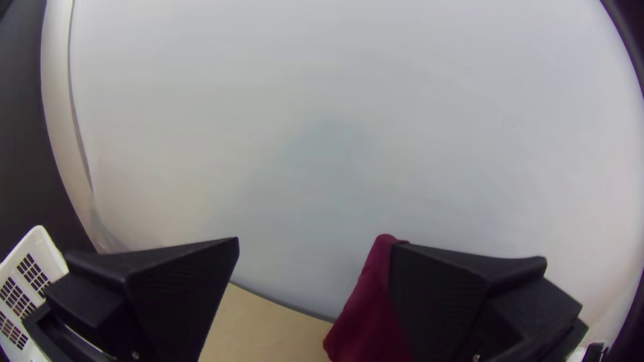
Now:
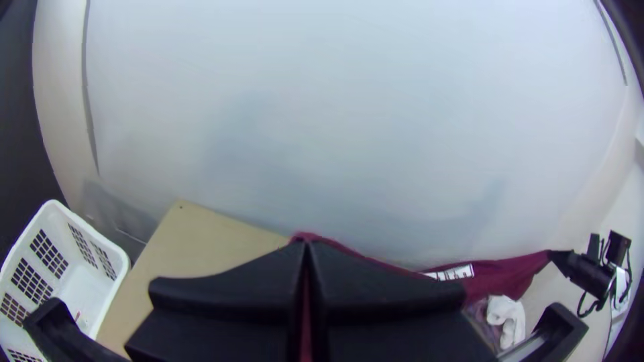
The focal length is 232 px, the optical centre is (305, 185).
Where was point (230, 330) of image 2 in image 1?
on the gripper
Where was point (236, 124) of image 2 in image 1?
[208, 149]
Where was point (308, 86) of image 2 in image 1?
[313, 65]
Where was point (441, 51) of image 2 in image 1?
out of view
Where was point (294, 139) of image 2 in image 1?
[300, 171]
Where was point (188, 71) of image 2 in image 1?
[144, 76]
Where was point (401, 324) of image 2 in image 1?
on the gripper
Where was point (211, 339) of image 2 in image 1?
on the gripper
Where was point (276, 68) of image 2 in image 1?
[251, 42]
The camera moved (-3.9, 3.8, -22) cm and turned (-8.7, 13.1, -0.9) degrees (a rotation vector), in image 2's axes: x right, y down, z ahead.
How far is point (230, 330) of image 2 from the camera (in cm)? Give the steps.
Same point in image 1: it moves with the camera, so can't triangulate
Depth ≈ 3.7 cm
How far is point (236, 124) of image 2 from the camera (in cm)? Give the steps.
Same point in image 1: (208, 149)
Lens distortion: too large to triangulate
Depth ≈ 44.8 cm
